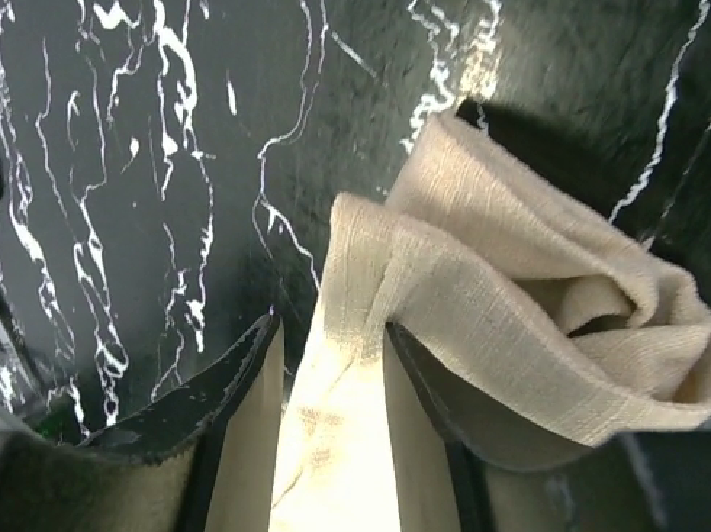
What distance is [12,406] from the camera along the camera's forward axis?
1.338 ft

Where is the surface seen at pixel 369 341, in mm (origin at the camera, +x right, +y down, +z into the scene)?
(3, 19, 146)

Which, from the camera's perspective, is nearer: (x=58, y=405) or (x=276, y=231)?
(x=276, y=231)

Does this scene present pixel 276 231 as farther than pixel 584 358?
Yes

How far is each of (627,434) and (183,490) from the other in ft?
0.154

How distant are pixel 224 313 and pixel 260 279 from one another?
30 mm

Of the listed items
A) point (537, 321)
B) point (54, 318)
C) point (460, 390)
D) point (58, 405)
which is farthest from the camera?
point (58, 405)

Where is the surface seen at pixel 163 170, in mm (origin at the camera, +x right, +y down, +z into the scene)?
(-74, -37, 217)

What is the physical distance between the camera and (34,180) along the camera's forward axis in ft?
0.890

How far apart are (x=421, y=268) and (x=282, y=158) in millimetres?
74

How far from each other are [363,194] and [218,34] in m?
0.070

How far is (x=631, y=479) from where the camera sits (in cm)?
3.5

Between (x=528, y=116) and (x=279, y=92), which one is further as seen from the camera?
(x=279, y=92)

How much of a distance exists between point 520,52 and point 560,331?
6.6cm

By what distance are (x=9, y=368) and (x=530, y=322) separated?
38.4cm

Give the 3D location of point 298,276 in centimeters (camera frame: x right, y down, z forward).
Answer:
(-2.0, 0.4, 19.9)

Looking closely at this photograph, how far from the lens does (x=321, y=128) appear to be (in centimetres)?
17.1

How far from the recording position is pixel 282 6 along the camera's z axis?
16.2 centimetres

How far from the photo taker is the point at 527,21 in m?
0.130

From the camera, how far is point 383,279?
135 millimetres

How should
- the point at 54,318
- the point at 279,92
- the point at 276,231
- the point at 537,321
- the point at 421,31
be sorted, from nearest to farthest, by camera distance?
the point at 537,321 < the point at 421,31 < the point at 279,92 < the point at 276,231 < the point at 54,318

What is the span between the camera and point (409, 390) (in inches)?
4.19

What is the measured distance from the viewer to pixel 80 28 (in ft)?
0.694
